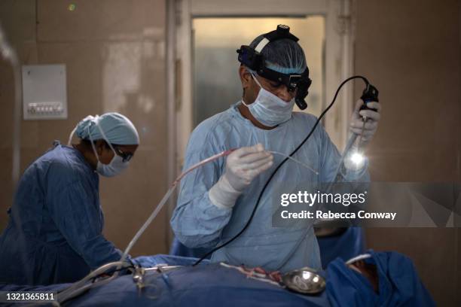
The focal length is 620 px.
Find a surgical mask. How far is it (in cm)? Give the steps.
Position in the image: (114, 162)
Edge pixels: (89, 127), (117, 174)
Size in the image = sqrt((117 - 89)^2 + (174 - 127)^2) = 55 px
Actual size: about 19.9 cm
Depth = focal length * actual size / size in the image = 620 * 19.9 / 55 = 224.3 cm
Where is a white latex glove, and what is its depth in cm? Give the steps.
Position in the image: (239, 174)
Edge pixels: (213, 204), (263, 147)
Size in the image = sqrt((263 - 213)^2 + (204 - 147)^2) = 76 px
Actual size: about 20.7 cm
Depth = focal length * actual size / size in the image = 620 * 20.7 / 76 = 168.9 cm
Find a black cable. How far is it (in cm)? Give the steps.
Position in the image: (278, 167)
Edge pixels: (195, 265), (358, 75)
Size in the image = sqrt((358 - 195)^2 + (265 - 75)^2) = 250 px
Actual size: about 76.7 cm
Depth = focal length * actual size / size in the image = 620 * 76.7 / 250 = 190.2 cm
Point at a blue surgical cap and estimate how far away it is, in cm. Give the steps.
Position in the image: (109, 129)
Edge pixels: (77, 125), (137, 132)
Size in the image = sqrt((137 - 77)^2 + (132 - 125)^2) = 60 px
Actual size: about 21.7 cm
Depth = focal length * actual size / size in the image = 620 * 21.7 / 60 = 224.2 cm
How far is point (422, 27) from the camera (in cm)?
195.6
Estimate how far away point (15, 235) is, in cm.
196.1
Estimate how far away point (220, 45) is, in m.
2.05
